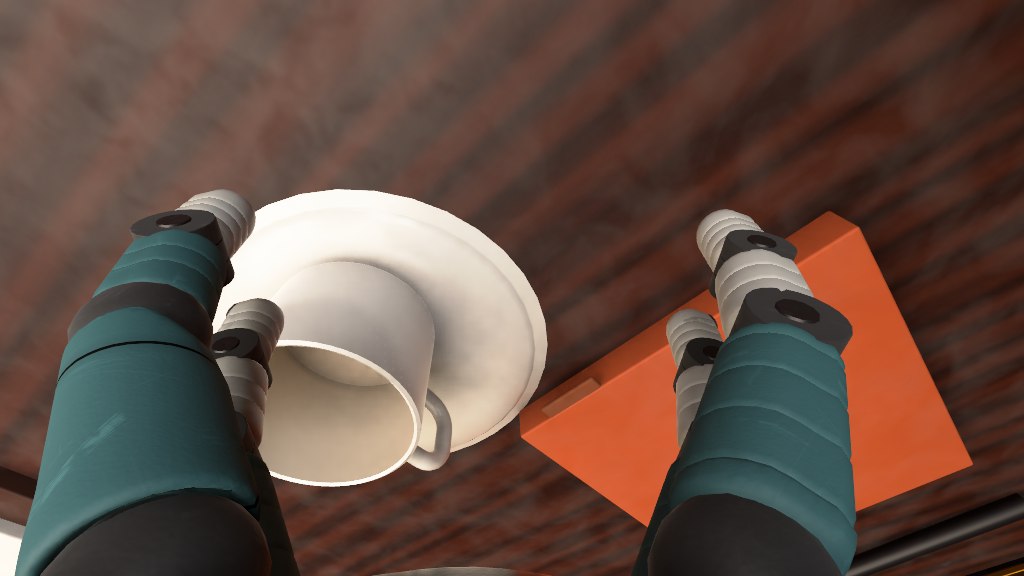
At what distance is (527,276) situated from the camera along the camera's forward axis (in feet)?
0.956

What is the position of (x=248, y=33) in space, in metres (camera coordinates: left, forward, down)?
(0.133, 0.211, -0.128)

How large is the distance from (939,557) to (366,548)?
2.332ft

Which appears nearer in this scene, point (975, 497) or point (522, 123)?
point (522, 123)

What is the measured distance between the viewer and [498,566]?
0.504m

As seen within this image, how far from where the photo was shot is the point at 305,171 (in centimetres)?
24.8

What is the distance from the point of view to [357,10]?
0.680 ft

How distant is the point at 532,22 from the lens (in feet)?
0.697

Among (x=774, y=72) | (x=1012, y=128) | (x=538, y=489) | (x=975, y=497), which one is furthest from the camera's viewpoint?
(x=975, y=497)

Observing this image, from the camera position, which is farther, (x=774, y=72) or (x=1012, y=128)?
(x=1012, y=128)

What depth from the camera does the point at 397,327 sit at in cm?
23.0

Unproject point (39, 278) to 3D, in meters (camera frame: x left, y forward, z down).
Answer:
(0.315, 0.279, -0.006)

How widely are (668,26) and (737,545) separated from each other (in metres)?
0.244

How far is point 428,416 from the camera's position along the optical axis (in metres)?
0.336

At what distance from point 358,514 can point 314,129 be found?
385 mm

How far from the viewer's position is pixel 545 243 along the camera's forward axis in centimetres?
27.8

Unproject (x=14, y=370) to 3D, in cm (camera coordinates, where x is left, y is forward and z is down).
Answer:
(38.0, 31.9, 6.3)

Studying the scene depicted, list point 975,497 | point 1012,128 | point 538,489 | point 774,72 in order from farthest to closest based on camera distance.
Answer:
point 975,497, point 538,489, point 1012,128, point 774,72

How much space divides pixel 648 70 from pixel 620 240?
0.331 ft

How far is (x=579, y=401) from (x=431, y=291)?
0.461 ft

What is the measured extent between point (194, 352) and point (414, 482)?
1.298ft

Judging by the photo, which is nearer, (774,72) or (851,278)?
(774,72)

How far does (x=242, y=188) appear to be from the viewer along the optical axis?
25.2cm
